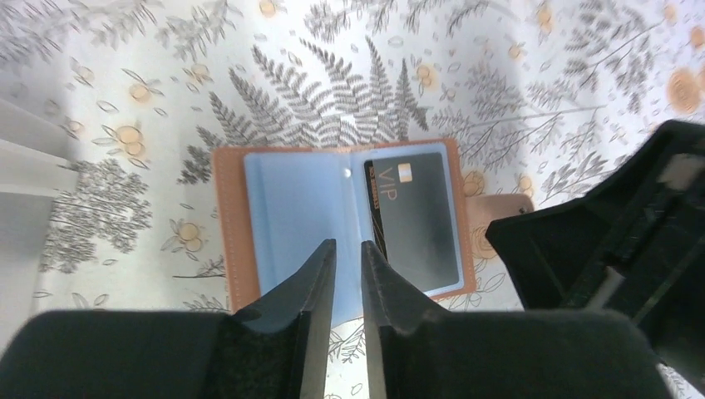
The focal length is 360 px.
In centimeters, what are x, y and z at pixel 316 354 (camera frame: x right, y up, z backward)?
(-0.9, -3.5, -8.3)

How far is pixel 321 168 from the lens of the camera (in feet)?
0.65

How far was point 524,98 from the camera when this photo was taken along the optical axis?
0.26 metres

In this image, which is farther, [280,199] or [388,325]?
[280,199]

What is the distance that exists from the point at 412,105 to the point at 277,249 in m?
0.13

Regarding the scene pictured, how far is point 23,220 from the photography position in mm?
175

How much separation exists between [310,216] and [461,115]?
13.2cm

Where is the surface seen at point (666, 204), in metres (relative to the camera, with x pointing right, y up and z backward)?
(0.098, -0.001, -0.110)

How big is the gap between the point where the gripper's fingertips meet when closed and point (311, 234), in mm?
47

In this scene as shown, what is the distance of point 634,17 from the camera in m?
0.30

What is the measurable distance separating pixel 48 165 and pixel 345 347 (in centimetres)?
17.9

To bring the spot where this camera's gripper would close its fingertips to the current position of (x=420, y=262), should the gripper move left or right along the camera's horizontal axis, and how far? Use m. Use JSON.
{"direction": "right", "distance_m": 0.043}

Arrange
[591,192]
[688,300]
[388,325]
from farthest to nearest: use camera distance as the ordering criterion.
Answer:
[591,192], [688,300], [388,325]

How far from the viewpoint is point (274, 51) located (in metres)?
0.21

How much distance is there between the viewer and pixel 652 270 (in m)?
0.11

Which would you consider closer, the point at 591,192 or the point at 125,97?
the point at 591,192

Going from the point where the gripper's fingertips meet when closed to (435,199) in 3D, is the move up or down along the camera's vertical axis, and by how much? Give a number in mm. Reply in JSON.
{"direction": "up", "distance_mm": 21}

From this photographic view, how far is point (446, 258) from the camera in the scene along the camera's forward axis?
0.23 m

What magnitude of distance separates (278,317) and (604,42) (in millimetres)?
344

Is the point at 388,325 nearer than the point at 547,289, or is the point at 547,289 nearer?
the point at 388,325

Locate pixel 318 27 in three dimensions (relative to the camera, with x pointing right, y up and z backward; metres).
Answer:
(-0.022, 0.109, -0.221)

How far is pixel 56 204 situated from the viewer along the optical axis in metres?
0.18

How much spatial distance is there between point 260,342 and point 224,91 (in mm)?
191

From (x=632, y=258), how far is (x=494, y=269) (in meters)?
0.13

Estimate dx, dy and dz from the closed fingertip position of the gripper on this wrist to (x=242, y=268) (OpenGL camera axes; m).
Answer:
(-0.051, -0.012, -0.022)

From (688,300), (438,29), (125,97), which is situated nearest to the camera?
(688,300)

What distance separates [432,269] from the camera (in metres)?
0.23
